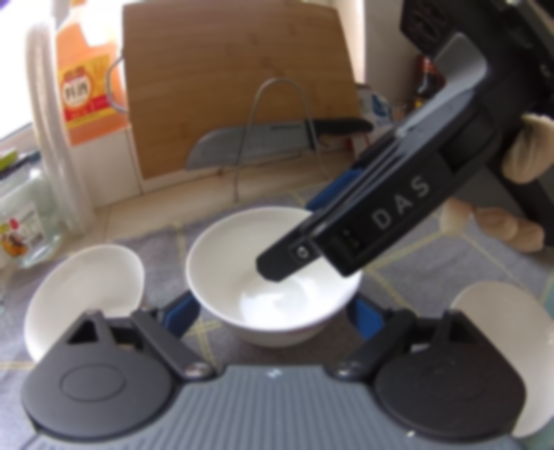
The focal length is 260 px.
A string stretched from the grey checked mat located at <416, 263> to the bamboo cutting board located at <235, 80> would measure 30.6cm.
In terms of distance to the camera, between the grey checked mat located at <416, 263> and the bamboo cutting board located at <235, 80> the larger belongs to the bamboo cutting board.
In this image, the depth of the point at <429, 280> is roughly 21.0cm.
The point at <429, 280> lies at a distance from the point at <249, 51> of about 35.4cm.
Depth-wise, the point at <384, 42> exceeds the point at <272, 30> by 10.0cm.
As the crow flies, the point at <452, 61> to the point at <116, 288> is 28.0cm.
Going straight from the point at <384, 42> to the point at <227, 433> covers 61.2cm.
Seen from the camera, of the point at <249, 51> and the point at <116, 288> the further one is the point at <249, 51>.
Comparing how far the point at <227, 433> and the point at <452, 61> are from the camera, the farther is the point at <452, 61>.
